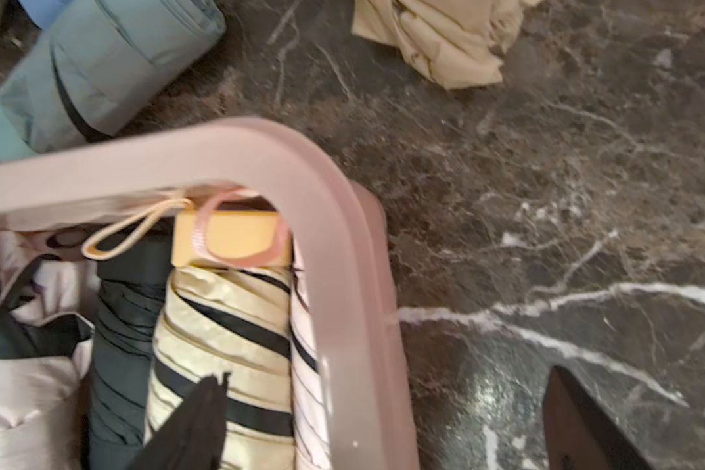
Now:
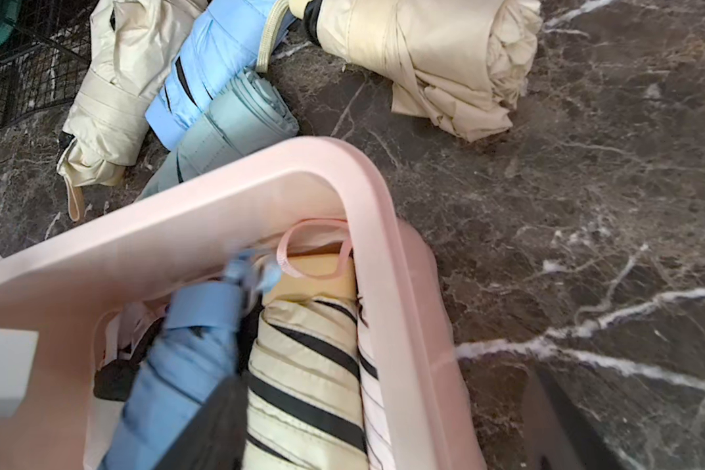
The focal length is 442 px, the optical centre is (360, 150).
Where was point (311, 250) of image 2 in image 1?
[232, 202]
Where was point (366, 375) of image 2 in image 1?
[299, 357]
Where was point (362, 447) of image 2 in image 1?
[288, 433]
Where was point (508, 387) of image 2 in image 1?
[445, 356]
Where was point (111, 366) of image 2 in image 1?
out of view
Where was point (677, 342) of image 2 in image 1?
[623, 332]
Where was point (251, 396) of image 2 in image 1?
[160, 386]
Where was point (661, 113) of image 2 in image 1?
[667, 86]
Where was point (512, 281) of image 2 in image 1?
[465, 250]
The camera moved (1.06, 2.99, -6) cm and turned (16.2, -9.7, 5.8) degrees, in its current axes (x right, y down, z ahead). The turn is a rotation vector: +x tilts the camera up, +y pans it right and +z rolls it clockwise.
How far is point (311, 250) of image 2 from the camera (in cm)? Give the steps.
Same point in image 1: (232, 202)
Lens distortion: small, but non-square pixels can throw off triangulation
Depth by eye ≈ 24.9 cm
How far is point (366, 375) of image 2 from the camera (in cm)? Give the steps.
Same point in image 1: (299, 357)
Lens distortion: small, but non-square pixels can throw off triangulation
Depth by eye ≈ 21.9 cm
